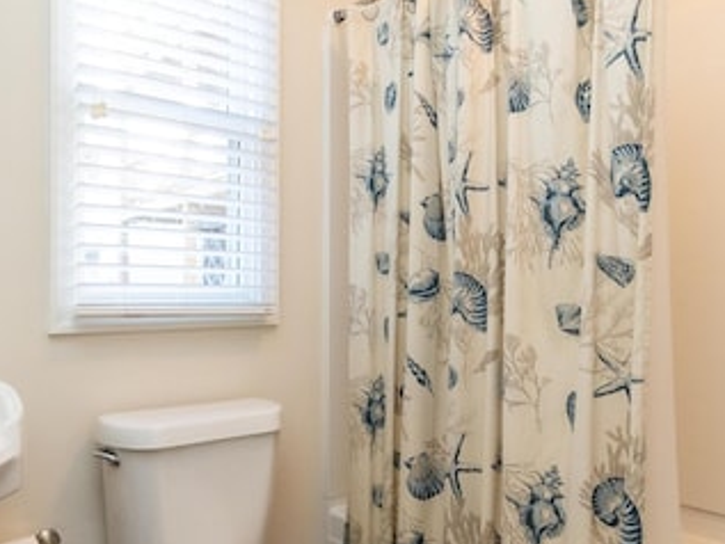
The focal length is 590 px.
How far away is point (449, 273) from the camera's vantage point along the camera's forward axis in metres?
1.44

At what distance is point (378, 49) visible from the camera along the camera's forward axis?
1.63 m

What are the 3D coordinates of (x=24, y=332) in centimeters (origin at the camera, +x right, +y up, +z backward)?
(-75, -13, -124)

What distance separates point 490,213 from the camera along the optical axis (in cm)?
135

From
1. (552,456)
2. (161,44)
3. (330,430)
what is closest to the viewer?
(552,456)

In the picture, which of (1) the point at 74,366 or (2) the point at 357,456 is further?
(2) the point at 357,456

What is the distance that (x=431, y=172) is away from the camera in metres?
1.50

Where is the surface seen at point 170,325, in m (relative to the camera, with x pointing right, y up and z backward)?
(-0.49, -0.14, -1.45)

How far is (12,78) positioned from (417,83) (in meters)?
0.92

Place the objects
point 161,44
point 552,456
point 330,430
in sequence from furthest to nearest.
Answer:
point 330,430
point 161,44
point 552,456

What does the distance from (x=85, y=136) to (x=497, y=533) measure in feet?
4.23

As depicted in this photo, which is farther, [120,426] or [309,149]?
[309,149]

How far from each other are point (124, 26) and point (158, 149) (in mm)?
291

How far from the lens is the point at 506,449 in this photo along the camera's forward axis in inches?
49.3

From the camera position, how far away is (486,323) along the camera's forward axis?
1342 mm

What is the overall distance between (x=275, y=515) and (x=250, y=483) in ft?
1.03

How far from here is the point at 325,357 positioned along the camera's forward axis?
5.70 feet

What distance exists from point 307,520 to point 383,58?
131 cm

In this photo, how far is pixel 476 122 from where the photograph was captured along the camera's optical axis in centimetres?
137

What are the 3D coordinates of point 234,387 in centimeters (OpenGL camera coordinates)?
(-35, -32, -156)

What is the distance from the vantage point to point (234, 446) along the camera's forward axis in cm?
135

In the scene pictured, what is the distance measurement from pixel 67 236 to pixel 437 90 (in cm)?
95
